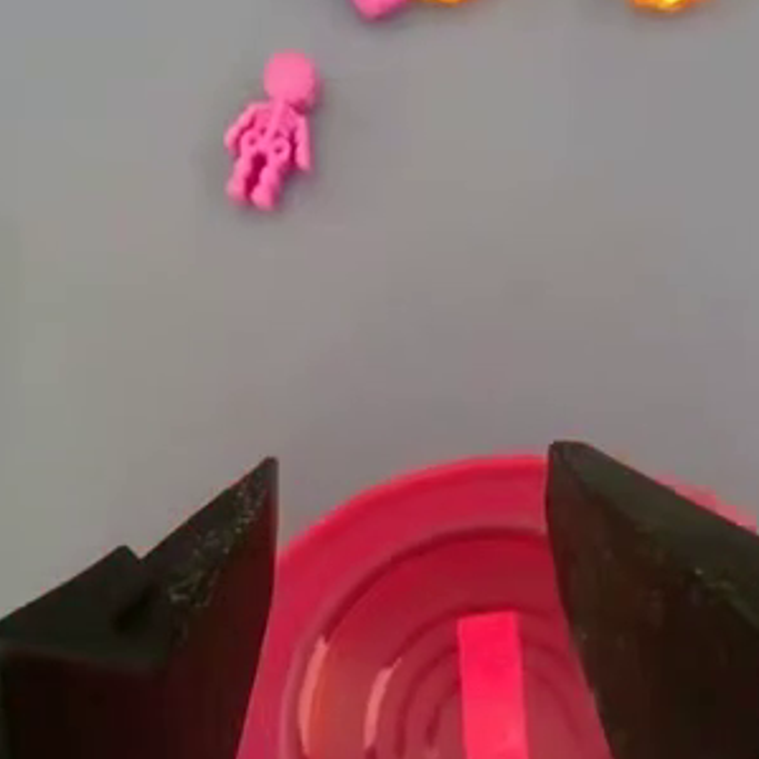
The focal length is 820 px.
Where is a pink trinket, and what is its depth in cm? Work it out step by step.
Pixel: (267, 138)
Edges: (262, 209), (276, 55)
Span in the image = √((276 - 262)² + (209 - 55)²) = 155 px
Actual span ≈ 3.4 cm
Distance from the camera = focal length · actual span / span in the image = 820 · 3.4 / 155 = 18.0 cm
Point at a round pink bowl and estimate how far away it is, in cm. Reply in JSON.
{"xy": [425, 557], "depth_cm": 17.1}
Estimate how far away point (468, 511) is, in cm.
16.2
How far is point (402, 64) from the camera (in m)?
0.190
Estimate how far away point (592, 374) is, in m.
0.177
